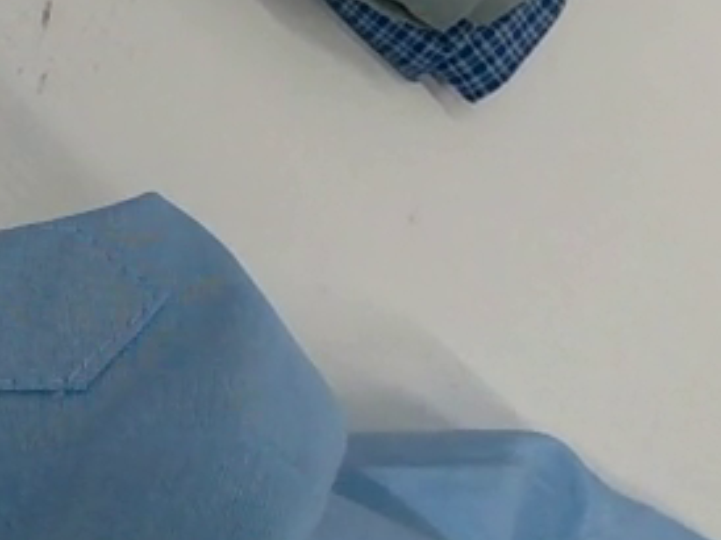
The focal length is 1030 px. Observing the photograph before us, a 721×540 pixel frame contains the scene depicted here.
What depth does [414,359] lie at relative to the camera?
1.166ft

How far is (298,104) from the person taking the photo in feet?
1.122

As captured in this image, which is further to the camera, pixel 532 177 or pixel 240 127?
pixel 532 177

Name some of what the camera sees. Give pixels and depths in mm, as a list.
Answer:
- blue checked cloth (477, 35): 352 mm

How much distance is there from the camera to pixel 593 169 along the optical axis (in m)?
0.412

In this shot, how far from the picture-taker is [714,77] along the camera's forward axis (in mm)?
456

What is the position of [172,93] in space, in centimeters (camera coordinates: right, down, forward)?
(-5.8, -5.4, 31.7)

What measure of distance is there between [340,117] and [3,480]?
235mm

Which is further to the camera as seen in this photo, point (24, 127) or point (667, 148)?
point (667, 148)

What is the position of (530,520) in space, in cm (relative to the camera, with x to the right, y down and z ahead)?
(5.7, 8.5, 35.7)

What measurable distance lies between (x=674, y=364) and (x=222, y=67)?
0.217m

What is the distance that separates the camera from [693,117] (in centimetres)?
44.7

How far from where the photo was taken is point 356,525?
0.309 meters

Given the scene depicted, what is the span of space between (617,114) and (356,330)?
0.148 metres

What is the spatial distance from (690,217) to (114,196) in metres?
0.244

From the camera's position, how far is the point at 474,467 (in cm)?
33.8

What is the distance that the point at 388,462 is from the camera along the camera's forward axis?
12.69 inches
